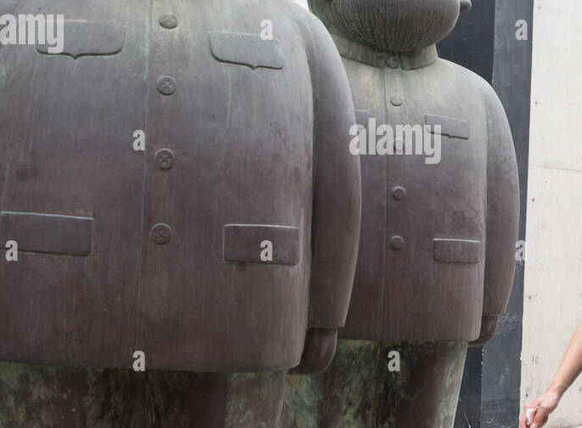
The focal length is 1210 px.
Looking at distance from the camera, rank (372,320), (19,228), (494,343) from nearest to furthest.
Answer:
(19,228) → (372,320) → (494,343)

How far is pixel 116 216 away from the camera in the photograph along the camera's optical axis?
3.08 meters

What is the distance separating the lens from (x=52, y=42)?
3.17 m

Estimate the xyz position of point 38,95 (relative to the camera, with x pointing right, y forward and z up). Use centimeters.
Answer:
(-64, 313, 30)

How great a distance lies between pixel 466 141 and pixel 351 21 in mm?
606

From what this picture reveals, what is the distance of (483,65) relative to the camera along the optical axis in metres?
7.09

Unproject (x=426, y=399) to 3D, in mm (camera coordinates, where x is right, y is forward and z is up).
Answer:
(498, 4427, -681)

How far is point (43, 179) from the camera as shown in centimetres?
309

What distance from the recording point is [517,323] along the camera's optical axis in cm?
725

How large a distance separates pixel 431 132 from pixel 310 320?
1.18 m

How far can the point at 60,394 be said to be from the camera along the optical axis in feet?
10.4

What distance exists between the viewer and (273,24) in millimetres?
3341

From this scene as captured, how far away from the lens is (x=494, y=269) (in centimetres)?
459

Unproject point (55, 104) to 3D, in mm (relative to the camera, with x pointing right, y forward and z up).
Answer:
(-593, 3113, 279)

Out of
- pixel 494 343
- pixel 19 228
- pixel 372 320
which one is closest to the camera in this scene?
pixel 19 228

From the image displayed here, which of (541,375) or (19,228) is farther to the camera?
(541,375)

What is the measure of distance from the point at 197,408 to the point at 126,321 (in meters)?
0.32

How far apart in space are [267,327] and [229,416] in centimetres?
27

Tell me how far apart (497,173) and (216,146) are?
1.72m

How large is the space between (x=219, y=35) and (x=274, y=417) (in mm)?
1056

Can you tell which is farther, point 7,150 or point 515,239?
point 515,239

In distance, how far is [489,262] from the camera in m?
4.58

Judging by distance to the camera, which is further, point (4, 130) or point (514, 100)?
point (514, 100)
